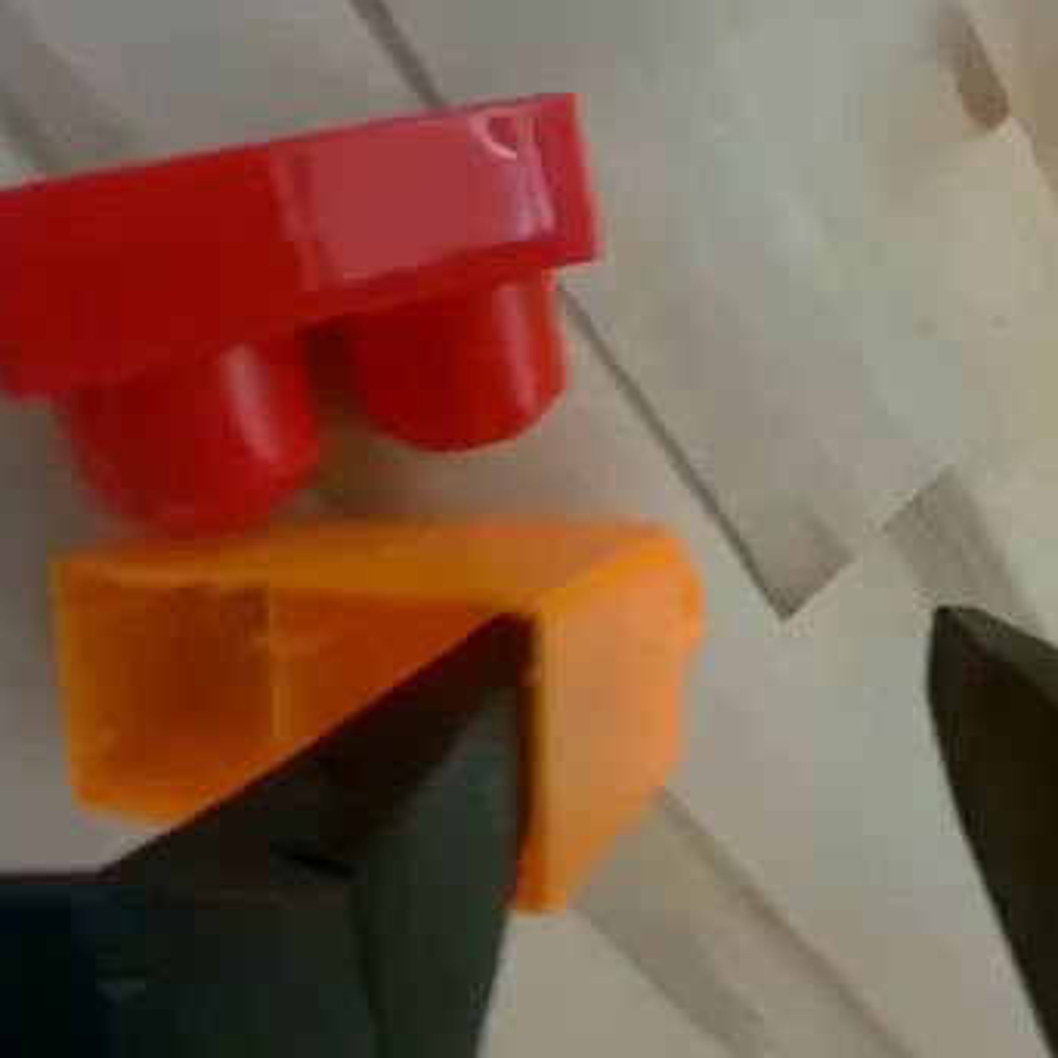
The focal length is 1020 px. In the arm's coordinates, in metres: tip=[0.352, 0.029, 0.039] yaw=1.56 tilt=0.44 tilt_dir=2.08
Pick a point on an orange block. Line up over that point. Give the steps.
Orange block: pixel (573, 641)
Where the gripper would land: (680, 619)
Offset right in the image ≈ -0.021 m
Offset up in the image ≈ 0.005 m (as if seen from straight overhead; perspective puts the point's pixel below the landing spot)
Image right, in the arm's axes = (cos(yaw), sin(yaw)) = (cos(1.56), sin(1.56)) = (0.011, 1.000)
Image up, in the arm's axes = (-sin(yaw), cos(yaw)) = (-1.000, 0.011)
Move = offset right * image right + offset up * image up = -0.021 * (0.011, 1.000) + 0.005 * (-1.000, 0.011) = (-0.005, -0.021) m
Target = tip + move = (0.352, 0.029) + (-0.005, -0.021) = (0.347, 0.008) m
Distance to move = sqrt((-0.005)^2 + (-0.021)^2) = 0.022 m
Lined up already (within 0.02 m)? 0.022 >= 0.02, so no
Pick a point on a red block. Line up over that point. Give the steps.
Red block: pixel (264, 239)
Where the gripper would land: (680, 619)
Offset right in the image ≈ -0.047 m
Offset up in the image ≈ 0.044 m
Image right, in the arm's axes = (cos(yaw), sin(yaw)) = (cos(1.56), sin(1.56)) = (0.011, 1.000)
Image up, in the arm's axes = (-sin(yaw), cos(yaw)) = (-1.000, 0.011)
Move = offset right * image right + offset up * image up = -0.047 * (0.011, 1.000) + 0.044 * (-1.000, 0.011) = (-0.045, -0.047) m
Target = tip + move = (0.352, 0.029) + (-0.045, -0.047) = (0.307, -0.018) m
Distance to move = sqrt((-0.045)^2 + (-0.047)^2) = 0.065 m
Lined up already (within 0.02 m)? 0.065 >= 0.02, so no
